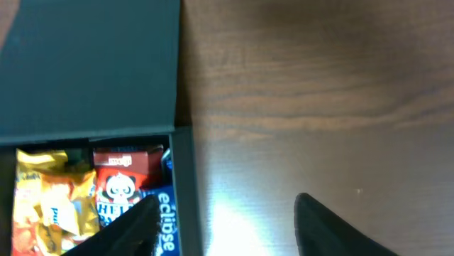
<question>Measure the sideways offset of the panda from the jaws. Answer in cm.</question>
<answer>Just about 11.1 cm left.</answer>
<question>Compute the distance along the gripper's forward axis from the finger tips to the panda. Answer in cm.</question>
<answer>11.9 cm.</answer>
